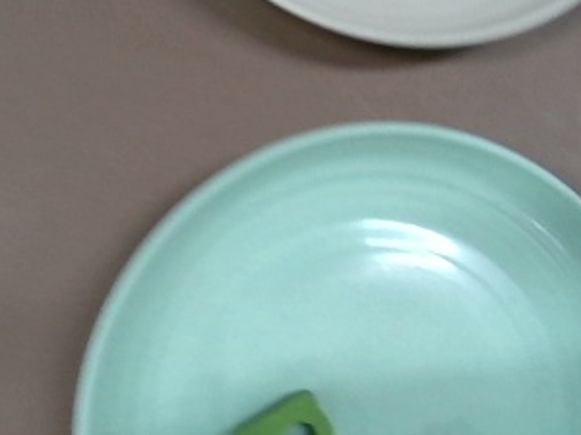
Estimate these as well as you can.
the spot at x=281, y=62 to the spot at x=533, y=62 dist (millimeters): 94
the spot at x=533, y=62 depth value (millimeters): 276
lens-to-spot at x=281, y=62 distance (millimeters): 264
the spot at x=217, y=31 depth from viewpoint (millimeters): 261
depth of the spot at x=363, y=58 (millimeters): 268
